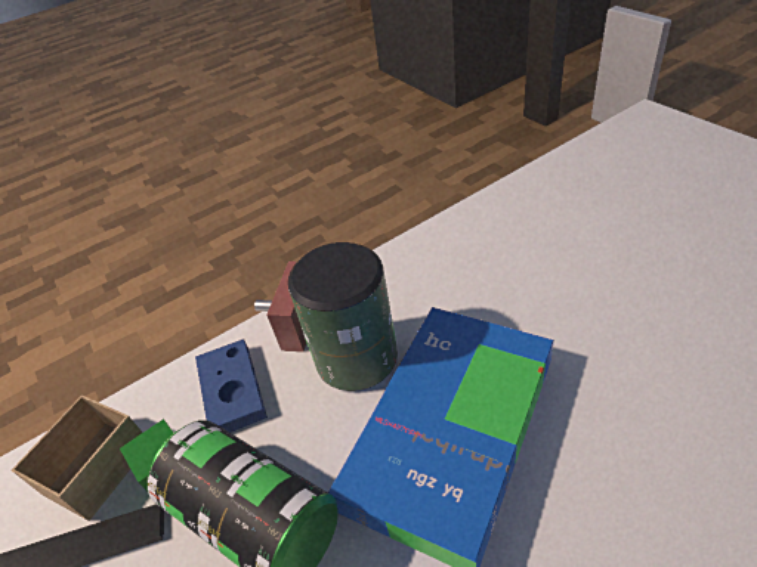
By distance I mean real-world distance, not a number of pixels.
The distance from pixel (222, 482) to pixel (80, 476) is 12.6 cm.
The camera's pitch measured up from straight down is 46 degrees.
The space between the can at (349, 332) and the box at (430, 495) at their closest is 1.3 cm.
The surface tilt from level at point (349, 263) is 0 degrees.
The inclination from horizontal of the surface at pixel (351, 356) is 90 degrees.
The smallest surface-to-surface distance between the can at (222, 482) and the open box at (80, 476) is 5.6 cm.
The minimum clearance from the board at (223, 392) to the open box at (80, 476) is 5.0 cm.
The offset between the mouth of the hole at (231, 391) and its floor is 1.0 cm.
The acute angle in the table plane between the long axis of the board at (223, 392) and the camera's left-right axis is 69 degrees.
